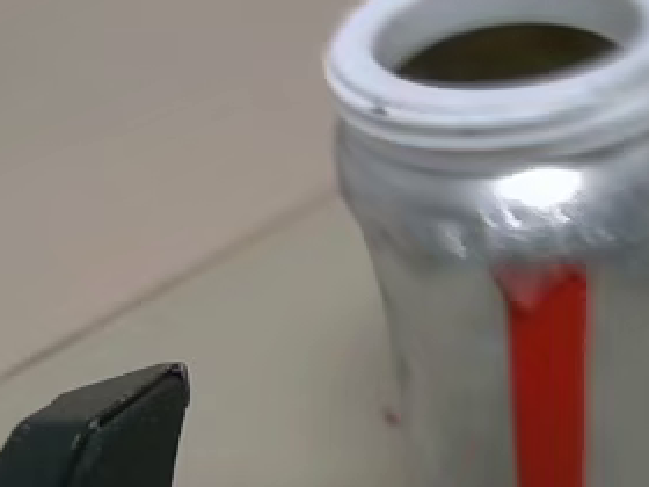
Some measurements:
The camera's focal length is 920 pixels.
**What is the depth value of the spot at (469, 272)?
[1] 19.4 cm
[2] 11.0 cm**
[2] 11.0 cm

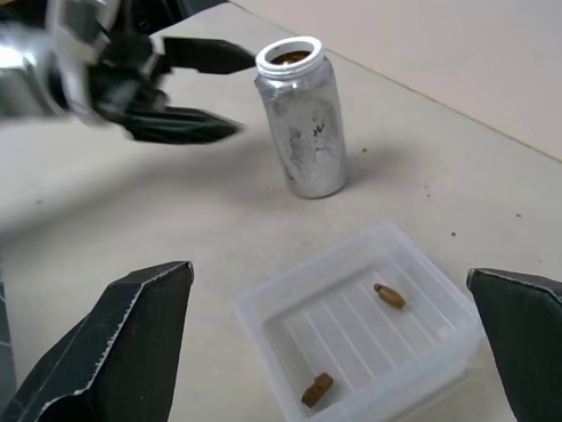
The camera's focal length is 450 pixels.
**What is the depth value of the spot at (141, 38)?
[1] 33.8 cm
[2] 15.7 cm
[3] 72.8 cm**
[1] 33.8 cm

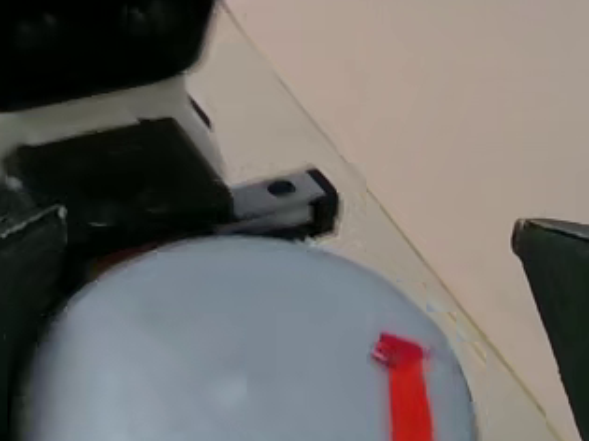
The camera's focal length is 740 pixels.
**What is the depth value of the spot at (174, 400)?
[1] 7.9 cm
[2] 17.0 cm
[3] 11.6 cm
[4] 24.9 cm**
[1] 7.9 cm

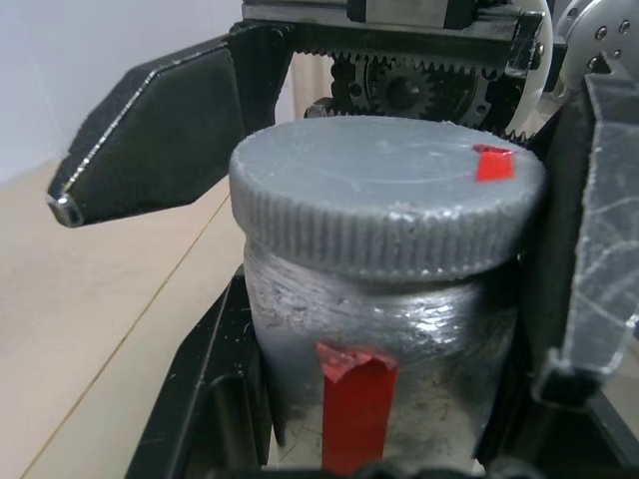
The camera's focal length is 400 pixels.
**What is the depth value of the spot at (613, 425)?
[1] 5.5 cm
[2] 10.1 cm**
[1] 5.5 cm

